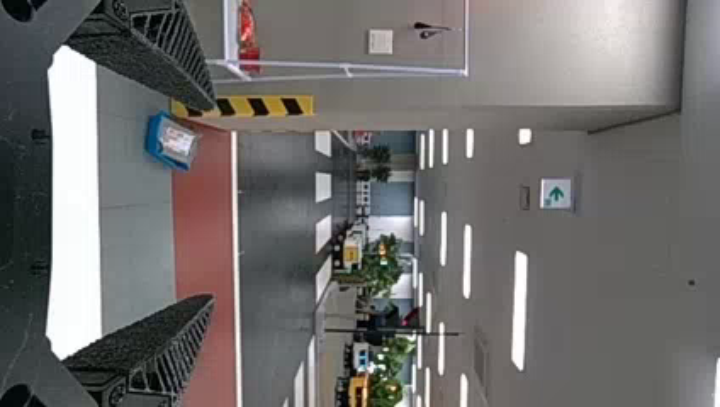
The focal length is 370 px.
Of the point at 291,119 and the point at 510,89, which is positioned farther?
the point at 291,119

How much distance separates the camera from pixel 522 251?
3.947 m

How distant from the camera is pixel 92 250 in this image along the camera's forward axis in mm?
472

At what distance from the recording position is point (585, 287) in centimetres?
271.9

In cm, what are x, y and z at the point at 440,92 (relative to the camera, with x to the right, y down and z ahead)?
(42.2, -57.7, 192.9)

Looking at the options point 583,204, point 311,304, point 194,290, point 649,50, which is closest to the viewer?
point 649,50

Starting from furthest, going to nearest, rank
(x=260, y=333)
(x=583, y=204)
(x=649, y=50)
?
(x=260, y=333) → (x=583, y=204) → (x=649, y=50)

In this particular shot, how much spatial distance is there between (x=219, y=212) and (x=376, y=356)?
32.618 ft

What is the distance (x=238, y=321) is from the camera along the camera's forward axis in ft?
10.042

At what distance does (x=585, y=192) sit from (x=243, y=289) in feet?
9.373

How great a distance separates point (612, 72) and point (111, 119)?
2.410 m

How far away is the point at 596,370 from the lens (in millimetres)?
2564

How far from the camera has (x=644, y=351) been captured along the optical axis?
211.1cm

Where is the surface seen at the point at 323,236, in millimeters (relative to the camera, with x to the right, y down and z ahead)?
(-757, 715, 7607)

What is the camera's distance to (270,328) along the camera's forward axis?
157.11 inches

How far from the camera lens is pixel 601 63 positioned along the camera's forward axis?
1.868 metres

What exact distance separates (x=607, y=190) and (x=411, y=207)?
11.517 meters

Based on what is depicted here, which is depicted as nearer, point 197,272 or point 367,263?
point 197,272

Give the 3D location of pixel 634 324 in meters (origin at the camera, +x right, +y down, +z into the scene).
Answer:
(1.655, 0.743, 2.198)

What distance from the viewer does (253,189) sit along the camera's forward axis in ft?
11.258

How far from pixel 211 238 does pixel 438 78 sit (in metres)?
1.820

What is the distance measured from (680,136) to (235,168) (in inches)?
113.65

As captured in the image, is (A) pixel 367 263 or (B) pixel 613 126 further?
(A) pixel 367 263
